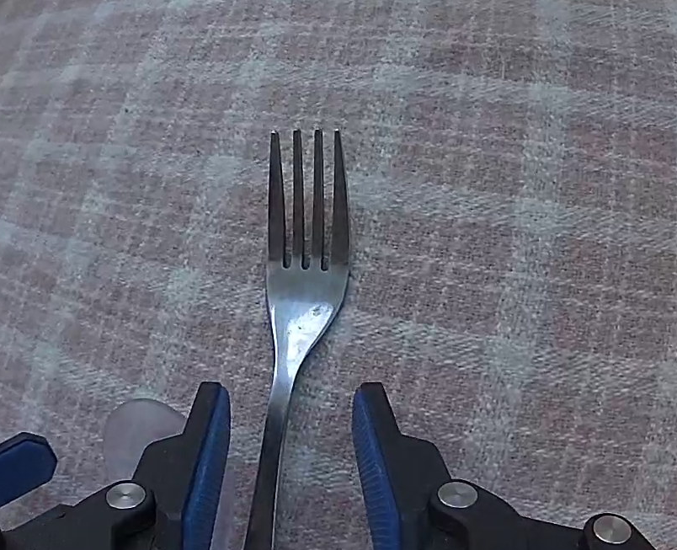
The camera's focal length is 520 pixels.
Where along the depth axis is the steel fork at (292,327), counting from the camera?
Around 5 in.
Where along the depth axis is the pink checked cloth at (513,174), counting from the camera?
Around 5 in.
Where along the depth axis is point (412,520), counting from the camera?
Around 3 in.
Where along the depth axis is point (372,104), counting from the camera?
Around 6 in.
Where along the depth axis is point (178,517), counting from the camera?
Around 3 in.
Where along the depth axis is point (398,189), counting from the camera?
Around 6 in.
